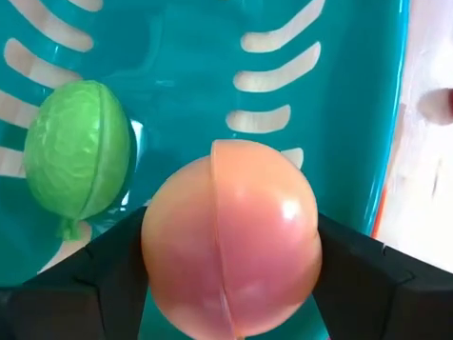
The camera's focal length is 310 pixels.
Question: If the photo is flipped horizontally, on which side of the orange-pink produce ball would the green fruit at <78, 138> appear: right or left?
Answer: right

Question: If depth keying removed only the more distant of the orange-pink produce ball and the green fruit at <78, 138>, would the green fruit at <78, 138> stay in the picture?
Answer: no

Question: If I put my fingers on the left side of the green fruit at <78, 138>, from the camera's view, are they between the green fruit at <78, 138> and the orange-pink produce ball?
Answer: no

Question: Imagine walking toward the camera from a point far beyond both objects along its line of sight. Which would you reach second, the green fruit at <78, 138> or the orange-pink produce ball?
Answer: the orange-pink produce ball

